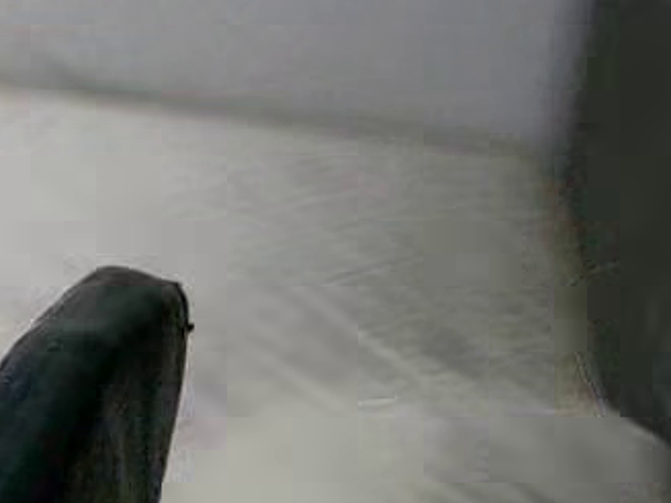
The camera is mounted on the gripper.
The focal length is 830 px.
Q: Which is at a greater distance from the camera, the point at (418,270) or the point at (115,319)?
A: the point at (418,270)
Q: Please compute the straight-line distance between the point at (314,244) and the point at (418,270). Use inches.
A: 5.0 inches
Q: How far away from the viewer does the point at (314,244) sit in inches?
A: 37.7 inches
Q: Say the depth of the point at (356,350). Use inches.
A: 31.1 inches
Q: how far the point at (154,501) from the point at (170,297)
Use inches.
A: 0.9 inches
